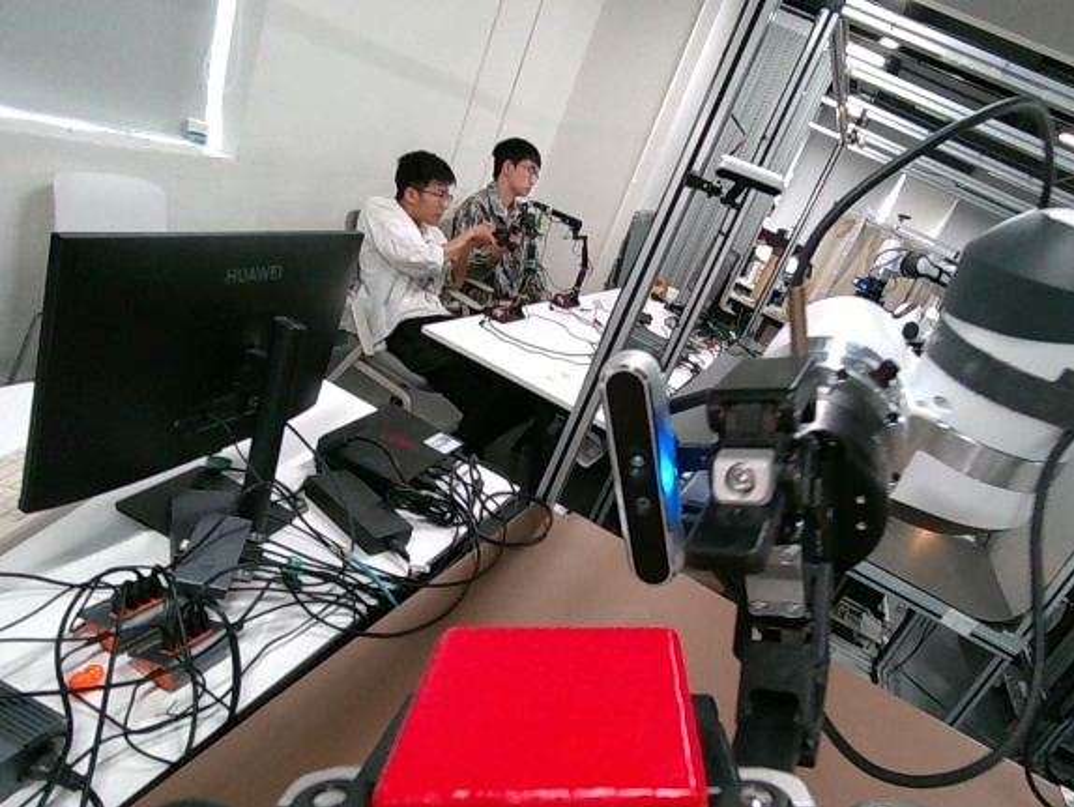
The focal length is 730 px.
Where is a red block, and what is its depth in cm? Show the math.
Pixel: (543, 776)
Endpoints: (388, 763), (700, 763)
Size in pixels = 700 - 388 = 312 px
Actual size: about 4.8 cm
Distance from the camera = focal length * actual size / size in pixels = 730 * 4.8 / 312 = 11.2 cm
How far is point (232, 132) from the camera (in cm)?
255.6
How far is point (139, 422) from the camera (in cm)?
85.9
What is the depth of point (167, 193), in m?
2.43
